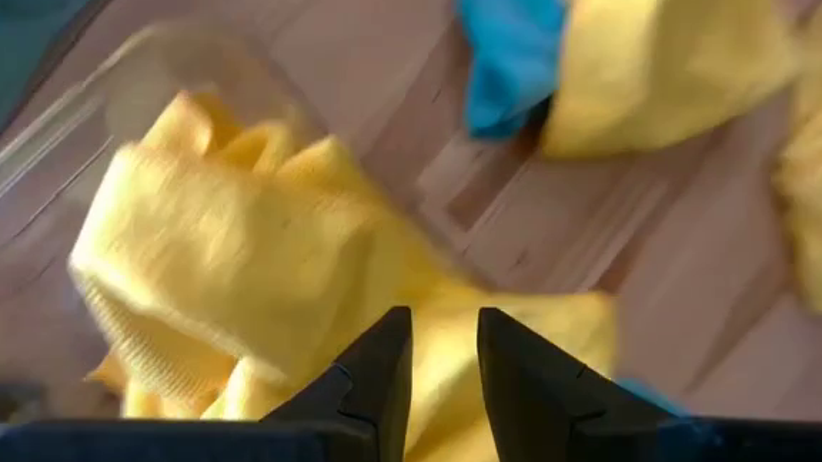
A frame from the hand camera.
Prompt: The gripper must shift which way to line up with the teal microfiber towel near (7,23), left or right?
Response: Left.

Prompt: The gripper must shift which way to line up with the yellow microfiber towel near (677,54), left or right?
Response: Right.

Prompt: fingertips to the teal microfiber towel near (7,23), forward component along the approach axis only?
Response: 5.1 inches.

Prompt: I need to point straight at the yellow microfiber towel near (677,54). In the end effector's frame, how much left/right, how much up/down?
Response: 5.4 inches to the right / 2.8 inches up.

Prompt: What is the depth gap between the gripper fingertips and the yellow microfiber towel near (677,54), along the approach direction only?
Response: 7.1 inches.

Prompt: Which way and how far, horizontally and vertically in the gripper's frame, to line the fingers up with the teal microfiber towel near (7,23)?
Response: 7.5 inches to the left / 3.2 inches up.

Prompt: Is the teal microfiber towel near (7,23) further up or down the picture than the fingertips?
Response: Up.

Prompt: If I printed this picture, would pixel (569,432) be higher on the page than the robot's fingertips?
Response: No.

